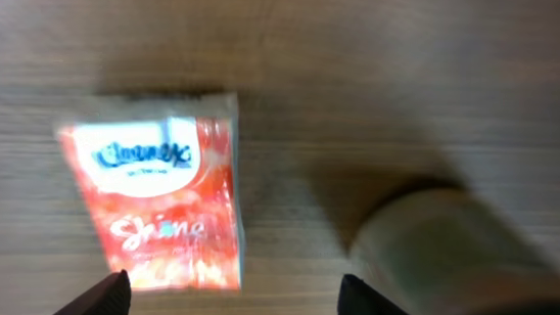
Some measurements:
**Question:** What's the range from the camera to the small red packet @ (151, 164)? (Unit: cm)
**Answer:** 10.3 centimetres

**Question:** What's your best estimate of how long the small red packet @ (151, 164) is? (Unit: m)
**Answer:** 0.073 metres

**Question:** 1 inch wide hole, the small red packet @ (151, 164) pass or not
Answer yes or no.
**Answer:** no

